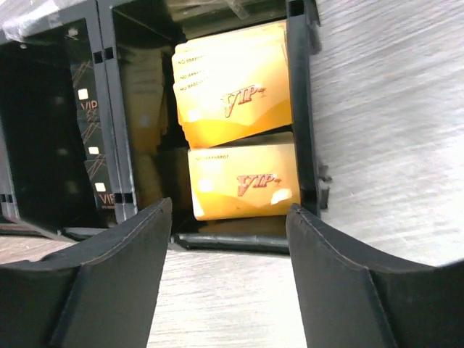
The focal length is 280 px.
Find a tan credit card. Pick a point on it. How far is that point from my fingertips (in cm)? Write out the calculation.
Where the fingertips would meet: pixel (227, 208), depth ~ 14.9 cm
Tan credit card: pixel (243, 180), depth ~ 21.7 cm
Ahead = object depth - fingertip depth = 21.7 - 14.9 = 6.8 cm
Right of the fingertips ~ 1.1 cm
Down from the fingertips ~ -1.3 cm
Total distance = sqrt(ahead**2 + right**2 + down**2) = sqrt(6.8**2 + 1.1**2 + (-1.3)**2) = 7.0 cm
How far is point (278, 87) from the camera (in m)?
0.191
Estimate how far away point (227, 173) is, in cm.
21.9
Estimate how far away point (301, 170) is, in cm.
14.3
